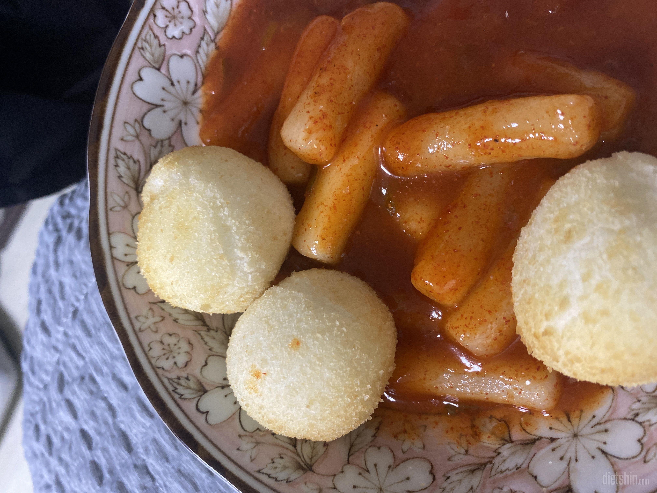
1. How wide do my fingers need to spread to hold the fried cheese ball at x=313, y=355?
That'd be about 4.1 cm.
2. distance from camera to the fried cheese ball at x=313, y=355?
13.6 cm or so.
